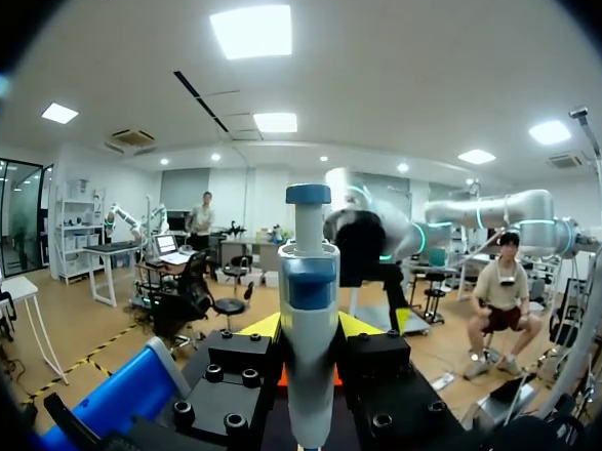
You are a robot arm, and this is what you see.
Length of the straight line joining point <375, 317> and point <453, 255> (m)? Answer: 2.46
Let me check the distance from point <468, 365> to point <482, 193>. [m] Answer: 5.97
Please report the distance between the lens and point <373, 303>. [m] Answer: 3.00
